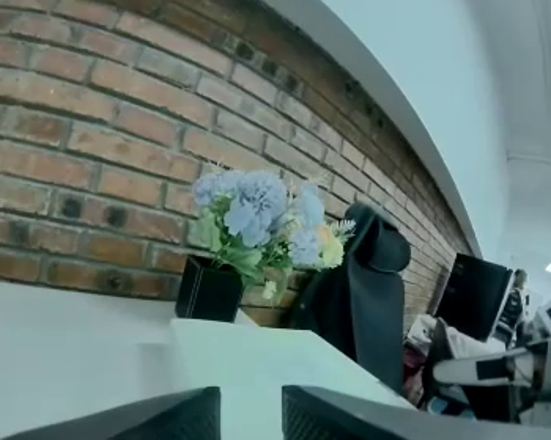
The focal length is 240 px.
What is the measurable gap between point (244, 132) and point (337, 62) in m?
0.38

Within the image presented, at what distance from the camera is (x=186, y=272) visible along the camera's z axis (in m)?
0.37

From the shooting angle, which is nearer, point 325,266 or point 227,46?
point 325,266

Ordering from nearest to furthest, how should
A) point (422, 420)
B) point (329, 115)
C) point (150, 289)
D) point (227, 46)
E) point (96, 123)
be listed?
point (422, 420)
point (96, 123)
point (150, 289)
point (227, 46)
point (329, 115)

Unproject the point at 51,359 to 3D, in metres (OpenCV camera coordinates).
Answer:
(-0.257, 0.151, 0.171)

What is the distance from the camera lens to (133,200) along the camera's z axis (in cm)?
37.5

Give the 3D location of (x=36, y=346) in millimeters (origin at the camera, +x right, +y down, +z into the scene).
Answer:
(-286, 141, 175)

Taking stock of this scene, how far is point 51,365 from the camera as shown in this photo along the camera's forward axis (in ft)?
0.54

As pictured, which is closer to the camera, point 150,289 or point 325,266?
point 325,266

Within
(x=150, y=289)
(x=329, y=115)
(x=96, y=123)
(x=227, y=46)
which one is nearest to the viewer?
(x=96, y=123)

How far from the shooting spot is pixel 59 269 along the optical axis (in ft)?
0.99

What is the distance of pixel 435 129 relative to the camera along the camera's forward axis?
742 mm

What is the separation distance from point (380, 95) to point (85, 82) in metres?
0.69

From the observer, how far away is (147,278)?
0.40m

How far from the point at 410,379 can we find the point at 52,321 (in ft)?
5.31

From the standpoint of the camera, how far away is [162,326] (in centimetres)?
33.8

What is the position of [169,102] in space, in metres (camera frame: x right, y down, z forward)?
(-0.186, -0.220, 0.397)

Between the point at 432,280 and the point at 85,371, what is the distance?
1713 millimetres

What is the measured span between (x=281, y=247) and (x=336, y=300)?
0.27 meters

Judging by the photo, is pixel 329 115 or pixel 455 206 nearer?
pixel 329 115

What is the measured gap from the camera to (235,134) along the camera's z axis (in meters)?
0.48

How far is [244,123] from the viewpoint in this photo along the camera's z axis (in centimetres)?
49.2

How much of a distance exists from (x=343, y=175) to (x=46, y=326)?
751 millimetres
